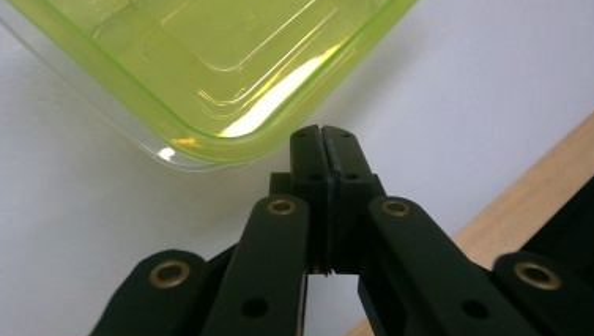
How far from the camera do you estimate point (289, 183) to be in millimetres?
92

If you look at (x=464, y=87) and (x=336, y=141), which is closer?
(x=336, y=141)

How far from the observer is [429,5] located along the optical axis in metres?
0.193

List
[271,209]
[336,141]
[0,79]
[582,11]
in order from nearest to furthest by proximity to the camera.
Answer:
[271,209] → [336,141] → [0,79] → [582,11]

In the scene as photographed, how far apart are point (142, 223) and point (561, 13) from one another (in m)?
0.274

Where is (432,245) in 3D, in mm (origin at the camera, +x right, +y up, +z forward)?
(25, -14, 64)

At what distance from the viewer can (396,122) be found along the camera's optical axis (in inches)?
6.48

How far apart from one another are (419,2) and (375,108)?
0.079 meters

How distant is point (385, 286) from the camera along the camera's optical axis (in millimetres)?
73

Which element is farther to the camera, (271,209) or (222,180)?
(222,180)

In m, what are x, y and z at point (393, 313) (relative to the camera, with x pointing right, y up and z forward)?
(0.019, -0.029, 0.069)

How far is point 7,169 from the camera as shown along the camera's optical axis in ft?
0.403

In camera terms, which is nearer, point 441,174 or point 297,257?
point 297,257

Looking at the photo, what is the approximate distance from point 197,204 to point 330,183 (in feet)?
0.233

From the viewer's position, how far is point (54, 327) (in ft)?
0.368

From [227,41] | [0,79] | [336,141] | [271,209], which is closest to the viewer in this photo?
[271,209]

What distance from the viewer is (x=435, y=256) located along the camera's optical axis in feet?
0.200

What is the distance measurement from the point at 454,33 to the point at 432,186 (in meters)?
0.093

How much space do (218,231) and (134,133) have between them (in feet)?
0.172

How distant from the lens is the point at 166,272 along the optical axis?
0.199 feet

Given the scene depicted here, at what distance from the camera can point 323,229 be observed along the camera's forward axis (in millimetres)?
85

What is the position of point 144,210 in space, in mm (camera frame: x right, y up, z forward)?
(-58, -16, 129)

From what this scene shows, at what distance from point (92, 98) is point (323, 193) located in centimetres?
10.9
